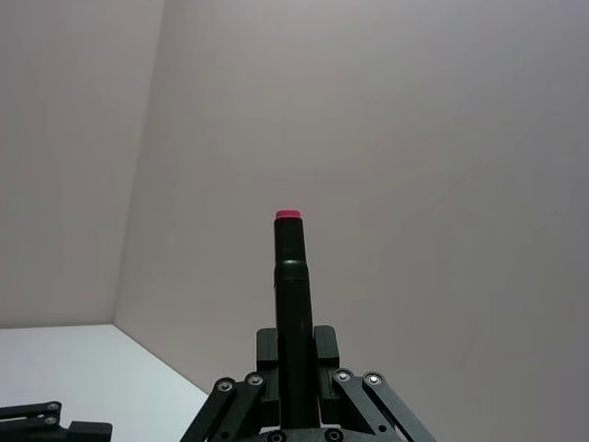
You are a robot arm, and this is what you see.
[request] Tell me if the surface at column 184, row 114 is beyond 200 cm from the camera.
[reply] no
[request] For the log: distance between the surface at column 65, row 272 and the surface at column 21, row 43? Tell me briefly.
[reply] Around 36.9 cm.
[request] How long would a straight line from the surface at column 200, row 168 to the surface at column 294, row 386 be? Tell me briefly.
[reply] Roughly 53.5 cm.
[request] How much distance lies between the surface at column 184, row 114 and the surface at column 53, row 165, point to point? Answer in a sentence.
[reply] The distance is about 22.9 cm.
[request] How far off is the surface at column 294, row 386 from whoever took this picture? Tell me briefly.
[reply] Estimated at 14.2 cm.
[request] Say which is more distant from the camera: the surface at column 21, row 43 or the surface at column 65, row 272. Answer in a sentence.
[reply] The surface at column 65, row 272 sits farther back.
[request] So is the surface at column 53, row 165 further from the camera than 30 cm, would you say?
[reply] yes
